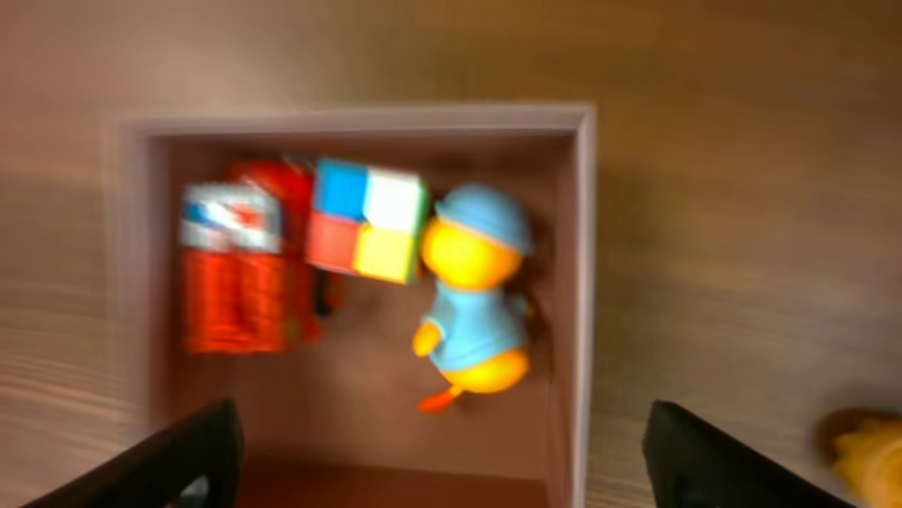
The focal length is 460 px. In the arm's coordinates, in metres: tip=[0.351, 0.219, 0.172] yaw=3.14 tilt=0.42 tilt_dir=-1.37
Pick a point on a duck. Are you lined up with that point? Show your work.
Duck: at (471, 337)
Where the gripper would land: (472, 318)
Offset right in the image ≈ -0.001 m
Offset up in the image ≈ -0.009 m
Image right, in the arm's axes = (cos(yaw), sin(yaw)) = (cos(3.14), sin(3.14)) = (-1.000, 0.002)
Image up, in the arm's axes = (-sin(yaw), cos(yaw)) = (-0.002, -1.000)
Move = offset right × image right + offset up × image up = -0.001 × (-1.000, 0.002) + (-0.009) × (-0.002, -1.000) = (0.001, 0.009) m
New position = tip + move = (0.351, 0.219) + (0.001, 0.009) = (0.352, 0.228) m
Length of the move = √(0.001² + 0.009²) = 0.009 m
Lined up (within 0.02 m)? 0.009 < 0.02, so yes
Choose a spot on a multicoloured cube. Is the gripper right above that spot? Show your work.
Multicoloured cube: at (371, 199)
Where the gripper would land: (472, 318)
Offset right in the image ≈ -0.050 m
Offset up in the image ≈ 0.059 m
Image right, in the arm's axes = (cos(yaw), sin(yaw)) = (cos(3.14), sin(3.14)) = (-1.000, 0.002)
Image up, in the arm's axes = (-sin(yaw), cos(yaw)) = (-0.002, -1.000)
Move = offset right × image right + offset up × image up = -0.050 × (-1.000, 0.002) + 0.059 × (-0.002, -1.000) = (0.050, -0.059) m
New position = tip + move = (0.351, 0.219) + (0.050, -0.059) = (0.401, 0.160) m
Length of the move = √(0.050² + (-0.059)²) = 0.077 m
Lined up (within 0.02 m)? 0.077 ≥ 0.02, so no
